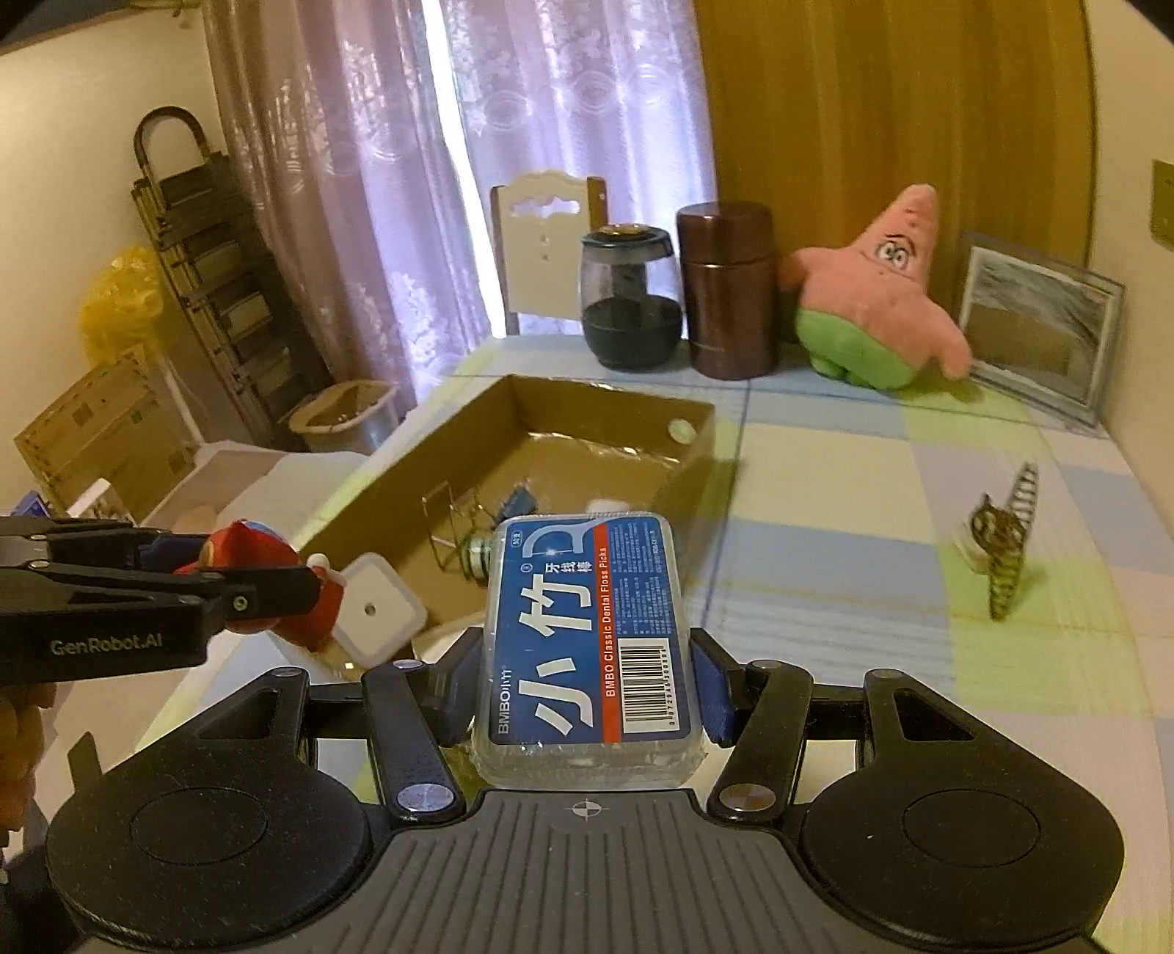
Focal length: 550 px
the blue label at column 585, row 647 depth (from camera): 12 centimeters.
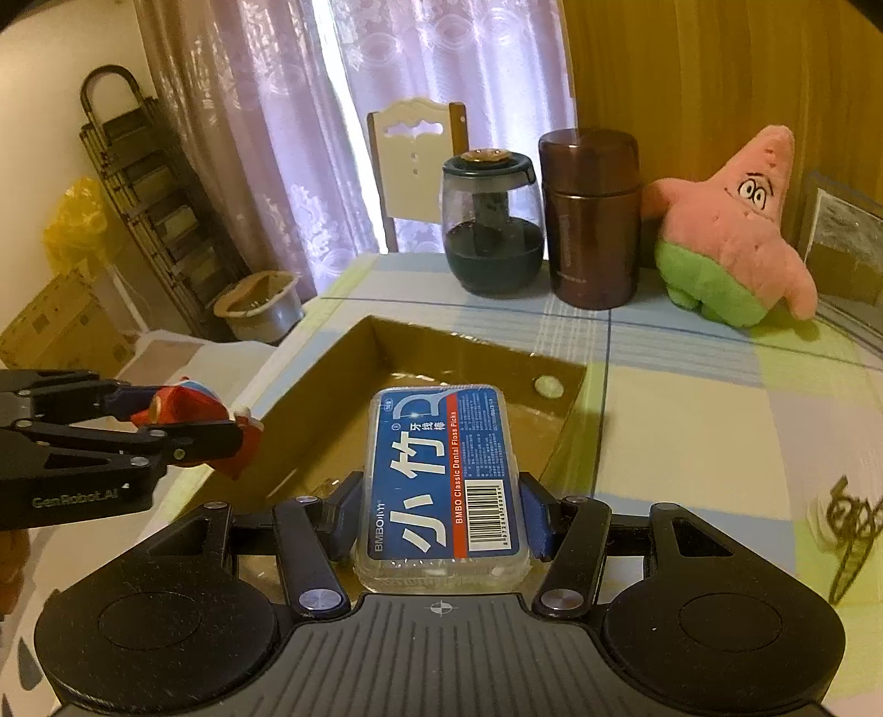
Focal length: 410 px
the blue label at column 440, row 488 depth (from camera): 12 centimeters.
